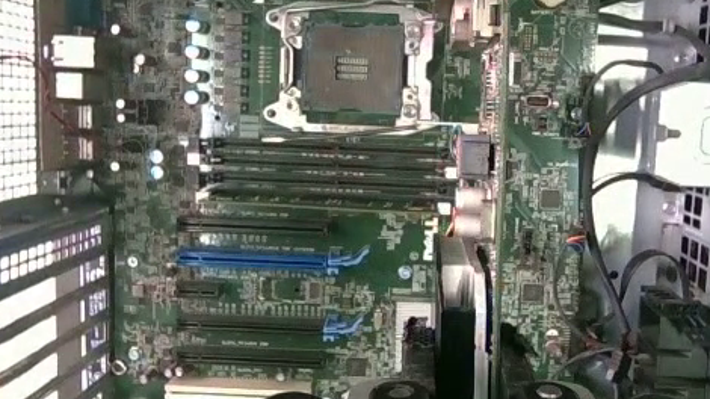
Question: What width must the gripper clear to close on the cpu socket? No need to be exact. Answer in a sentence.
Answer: My estimate is 9 cm.

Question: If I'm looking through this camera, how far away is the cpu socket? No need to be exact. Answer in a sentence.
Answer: It's 35 cm away.

